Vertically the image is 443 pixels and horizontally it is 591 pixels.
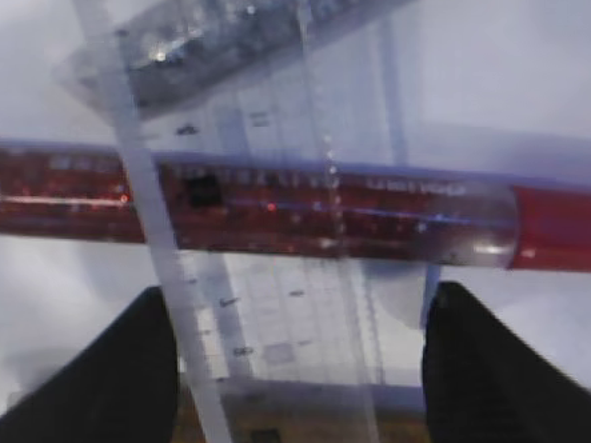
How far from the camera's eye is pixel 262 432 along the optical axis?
0.129 m

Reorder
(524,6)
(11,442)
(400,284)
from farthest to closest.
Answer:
(400,284)
(524,6)
(11,442)

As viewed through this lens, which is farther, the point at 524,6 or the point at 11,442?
the point at 524,6

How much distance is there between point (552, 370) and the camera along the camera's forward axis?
89 mm

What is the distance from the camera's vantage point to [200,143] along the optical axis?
10.5 centimetres

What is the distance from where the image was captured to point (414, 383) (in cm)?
13.5

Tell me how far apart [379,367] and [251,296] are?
0.108ft

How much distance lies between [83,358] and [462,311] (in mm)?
57

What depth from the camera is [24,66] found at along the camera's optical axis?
10.6 centimetres

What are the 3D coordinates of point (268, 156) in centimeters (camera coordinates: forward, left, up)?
(10.6, 0.4, 1.1)

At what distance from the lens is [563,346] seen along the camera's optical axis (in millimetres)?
130

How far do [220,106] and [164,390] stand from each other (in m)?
0.047

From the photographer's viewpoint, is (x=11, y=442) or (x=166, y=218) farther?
(x=166, y=218)

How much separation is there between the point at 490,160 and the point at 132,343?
0.214ft

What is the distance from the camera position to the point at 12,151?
105 mm

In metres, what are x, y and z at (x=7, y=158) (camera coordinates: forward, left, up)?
(0.104, 0.046, 0.010)

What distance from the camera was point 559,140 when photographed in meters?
0.110

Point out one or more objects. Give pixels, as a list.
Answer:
- clear ruler (327,283)
